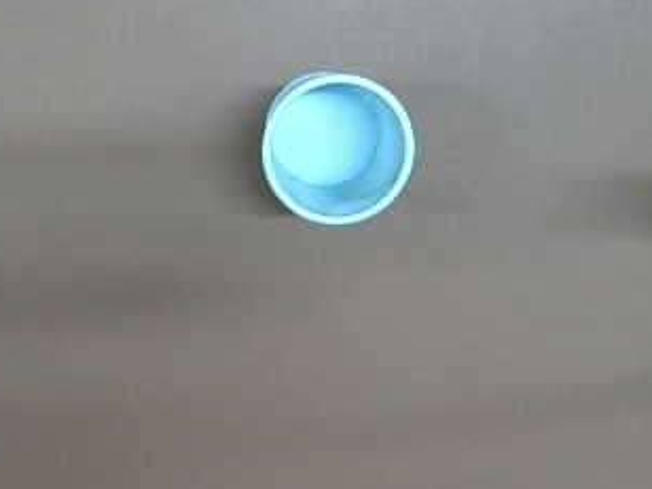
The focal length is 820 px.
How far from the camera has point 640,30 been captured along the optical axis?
0.574 meters

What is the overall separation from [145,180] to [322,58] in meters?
0.152

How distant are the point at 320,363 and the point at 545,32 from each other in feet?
0.928

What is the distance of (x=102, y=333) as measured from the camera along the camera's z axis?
60.4 cm

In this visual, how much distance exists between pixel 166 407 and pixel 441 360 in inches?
8.31

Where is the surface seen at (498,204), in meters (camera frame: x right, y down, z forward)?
(0.121, -0.029, 0.598)

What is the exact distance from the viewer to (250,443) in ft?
2.075

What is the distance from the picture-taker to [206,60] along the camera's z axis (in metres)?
0.561

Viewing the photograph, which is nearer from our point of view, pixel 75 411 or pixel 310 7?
pixel 310 7

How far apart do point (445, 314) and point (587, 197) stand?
130 mm

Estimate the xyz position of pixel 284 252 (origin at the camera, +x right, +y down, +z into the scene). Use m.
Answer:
(-0.031, 0.006, 0.597)

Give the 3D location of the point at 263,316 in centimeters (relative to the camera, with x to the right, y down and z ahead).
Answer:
(-4.7, 5.3, 60.8)

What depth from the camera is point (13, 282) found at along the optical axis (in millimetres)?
590

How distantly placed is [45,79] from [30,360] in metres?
0.212

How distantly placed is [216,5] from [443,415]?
346mm

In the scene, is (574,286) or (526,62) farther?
(574,286)

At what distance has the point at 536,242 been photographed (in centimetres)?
60.7

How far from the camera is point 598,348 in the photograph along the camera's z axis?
2.064ft

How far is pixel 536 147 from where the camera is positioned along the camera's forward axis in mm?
590

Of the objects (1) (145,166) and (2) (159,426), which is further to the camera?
(2) (159,426)

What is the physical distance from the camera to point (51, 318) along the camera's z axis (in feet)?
1.965
